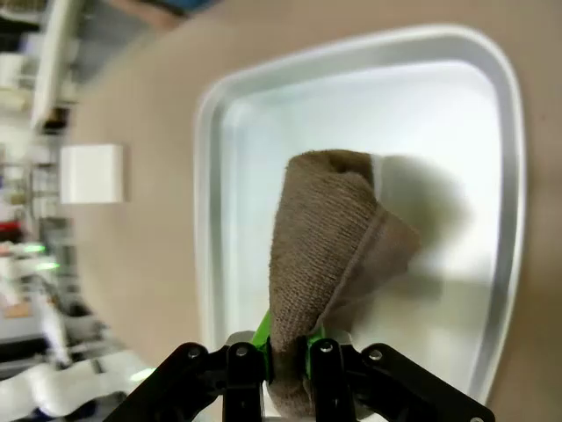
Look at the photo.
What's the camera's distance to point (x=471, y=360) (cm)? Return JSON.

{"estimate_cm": 18.9}

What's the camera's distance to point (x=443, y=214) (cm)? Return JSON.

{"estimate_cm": 20.5}

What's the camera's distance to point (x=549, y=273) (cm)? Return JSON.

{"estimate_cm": 15.7}

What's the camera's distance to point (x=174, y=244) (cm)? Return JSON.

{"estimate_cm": 43.8}

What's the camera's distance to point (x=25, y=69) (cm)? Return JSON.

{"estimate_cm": 295.0}

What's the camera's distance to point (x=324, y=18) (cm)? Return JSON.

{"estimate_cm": 25.0}

